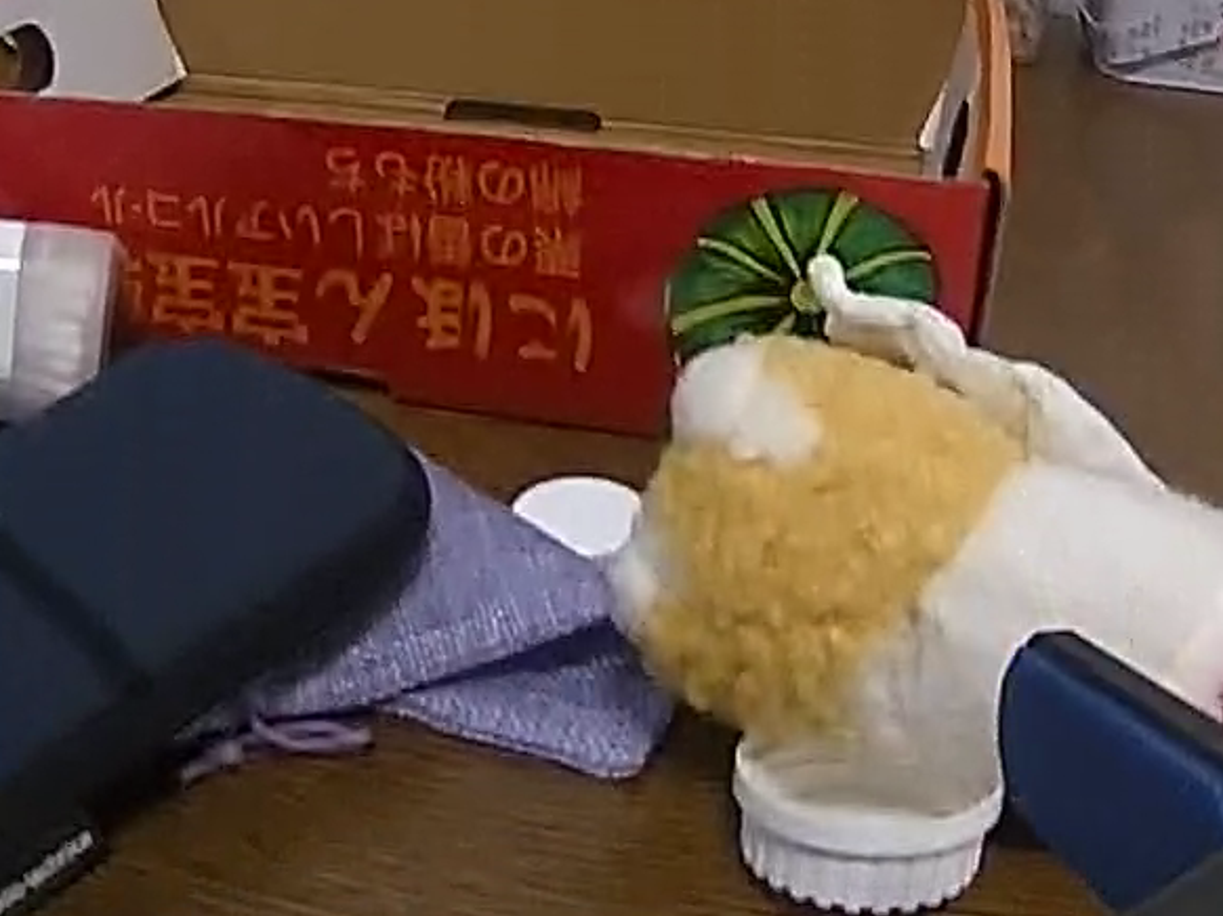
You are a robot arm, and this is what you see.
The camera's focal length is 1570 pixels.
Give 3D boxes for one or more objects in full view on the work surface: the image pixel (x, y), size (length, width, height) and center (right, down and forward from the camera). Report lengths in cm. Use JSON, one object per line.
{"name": "white plastic cap", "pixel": [812, 849], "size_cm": [3.9, 1.2, 2.2], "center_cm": [3.5, 6.1, 22.5]}

